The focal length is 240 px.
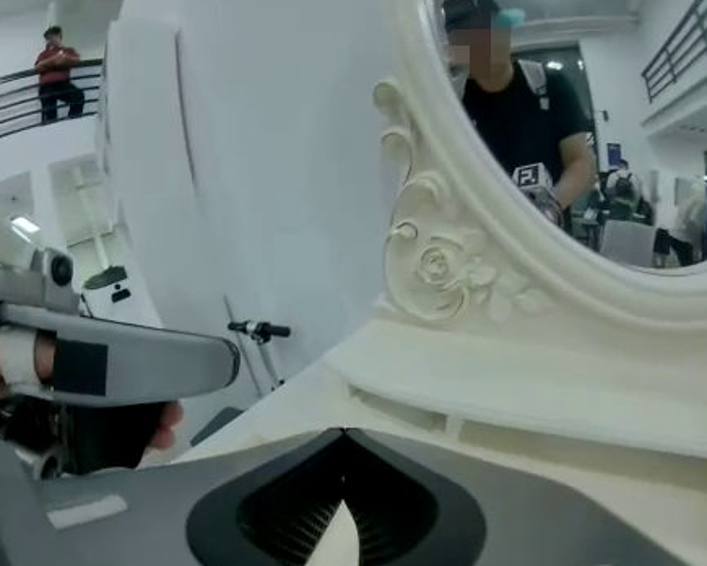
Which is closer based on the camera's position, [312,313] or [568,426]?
[568,426]

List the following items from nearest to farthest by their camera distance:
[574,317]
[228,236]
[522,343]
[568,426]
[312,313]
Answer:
[568,426] < [574,317] < [522,343] < [312,313] < [228,236]

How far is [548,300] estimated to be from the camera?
8.97 inches

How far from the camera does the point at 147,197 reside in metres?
0.613

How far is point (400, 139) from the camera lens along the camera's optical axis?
0.889ft

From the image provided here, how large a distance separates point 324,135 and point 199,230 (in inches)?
23.64

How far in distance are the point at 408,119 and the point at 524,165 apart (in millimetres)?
136

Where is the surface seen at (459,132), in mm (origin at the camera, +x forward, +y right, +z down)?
(226, 108, -156)

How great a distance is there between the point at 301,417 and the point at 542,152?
0.445m

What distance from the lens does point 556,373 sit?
0.202m

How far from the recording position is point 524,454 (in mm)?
202

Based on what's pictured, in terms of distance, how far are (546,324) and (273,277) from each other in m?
0.562

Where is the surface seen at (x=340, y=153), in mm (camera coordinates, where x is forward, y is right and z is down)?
(387, -21, -214)

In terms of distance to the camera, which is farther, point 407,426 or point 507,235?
point 407,426

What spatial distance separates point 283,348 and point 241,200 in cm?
42.2

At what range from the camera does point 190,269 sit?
74.2 cm

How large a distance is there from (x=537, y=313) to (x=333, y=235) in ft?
1.117

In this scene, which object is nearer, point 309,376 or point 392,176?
point 392,176

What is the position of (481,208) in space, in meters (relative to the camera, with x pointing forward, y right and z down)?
(0.239, 0.133, -0.079)

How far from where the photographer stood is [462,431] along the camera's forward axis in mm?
241

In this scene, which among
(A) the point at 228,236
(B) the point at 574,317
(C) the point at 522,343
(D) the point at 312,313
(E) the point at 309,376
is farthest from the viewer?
(A) the point at 228,236

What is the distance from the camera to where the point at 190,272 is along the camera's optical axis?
743 mm

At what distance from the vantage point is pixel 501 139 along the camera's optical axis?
0.229m
